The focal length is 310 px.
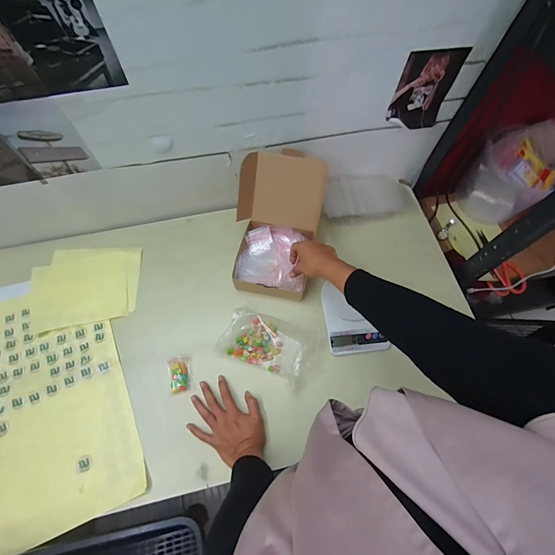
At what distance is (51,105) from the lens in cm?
49.7

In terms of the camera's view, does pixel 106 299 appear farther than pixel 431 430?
Yes

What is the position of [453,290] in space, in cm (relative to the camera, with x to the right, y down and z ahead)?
(40.6, 2.9, 72.5)

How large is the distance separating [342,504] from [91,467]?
55.8cm

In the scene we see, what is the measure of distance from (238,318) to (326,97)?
0.458 m

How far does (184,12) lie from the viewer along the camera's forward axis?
16.82 inches

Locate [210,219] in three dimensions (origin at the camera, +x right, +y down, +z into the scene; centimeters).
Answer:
(-17.3, -14.8, 80.7)

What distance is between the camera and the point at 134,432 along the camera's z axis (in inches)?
24.14

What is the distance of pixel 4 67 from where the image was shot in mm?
435

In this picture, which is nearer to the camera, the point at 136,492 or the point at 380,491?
the point at 380,491

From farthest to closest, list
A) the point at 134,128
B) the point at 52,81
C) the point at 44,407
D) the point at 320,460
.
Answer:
the point at 44,407
the point at 134,128
the point at 52,81
the point at 320,460

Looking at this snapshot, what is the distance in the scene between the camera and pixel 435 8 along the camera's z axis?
0.476 metres

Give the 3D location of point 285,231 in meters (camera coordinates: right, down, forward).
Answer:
(0.019, -0.107, 0.733)

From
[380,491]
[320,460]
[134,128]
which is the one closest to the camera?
[380,491]

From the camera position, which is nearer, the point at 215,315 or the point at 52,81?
the point at 52,81

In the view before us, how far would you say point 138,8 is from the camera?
1.360ft

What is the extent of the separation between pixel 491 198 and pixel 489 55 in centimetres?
37.7

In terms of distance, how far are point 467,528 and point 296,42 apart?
60.2cm

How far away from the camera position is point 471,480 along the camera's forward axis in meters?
0.203

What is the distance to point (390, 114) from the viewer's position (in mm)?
642

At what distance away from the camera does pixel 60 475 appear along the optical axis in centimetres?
58.7

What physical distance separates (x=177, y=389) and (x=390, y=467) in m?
0.495

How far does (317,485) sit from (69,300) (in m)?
0.678
